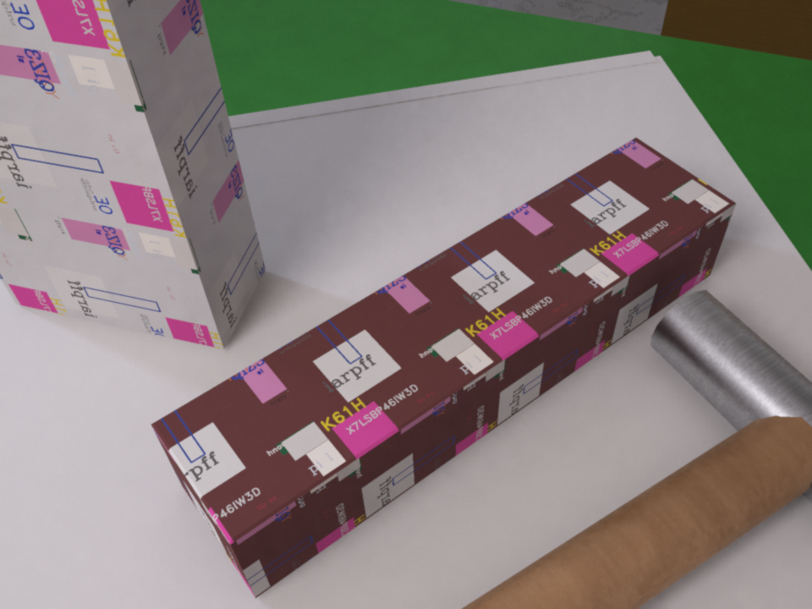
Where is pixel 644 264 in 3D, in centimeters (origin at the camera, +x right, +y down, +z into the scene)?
(7.8, -1.3, 27.3)

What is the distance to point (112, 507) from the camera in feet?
0.875

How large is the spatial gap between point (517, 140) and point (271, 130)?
11.1cm

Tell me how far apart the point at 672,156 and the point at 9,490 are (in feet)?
0.943

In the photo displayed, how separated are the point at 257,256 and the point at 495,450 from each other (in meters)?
0.116

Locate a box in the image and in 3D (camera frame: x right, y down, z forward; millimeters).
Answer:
[437, 359], at (9, 16, 251)

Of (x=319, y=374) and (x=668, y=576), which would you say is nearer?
(x=668, y=576)

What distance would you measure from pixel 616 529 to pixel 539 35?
37.89 inches

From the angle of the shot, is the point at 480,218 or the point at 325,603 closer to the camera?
the point at 325,603

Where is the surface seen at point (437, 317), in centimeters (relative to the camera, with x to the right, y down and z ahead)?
(1.0, 0.4, 26.1)

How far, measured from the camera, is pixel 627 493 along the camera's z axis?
26.3 cm

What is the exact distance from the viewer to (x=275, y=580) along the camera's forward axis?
0.246 meters

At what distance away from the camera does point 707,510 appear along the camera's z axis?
232 millimetres

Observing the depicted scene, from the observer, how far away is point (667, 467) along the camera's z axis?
0.269 meters

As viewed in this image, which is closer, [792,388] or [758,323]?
[792,388]

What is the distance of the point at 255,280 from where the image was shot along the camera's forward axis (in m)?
0.321

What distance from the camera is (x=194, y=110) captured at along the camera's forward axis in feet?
0.819

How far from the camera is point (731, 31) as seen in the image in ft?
4.206
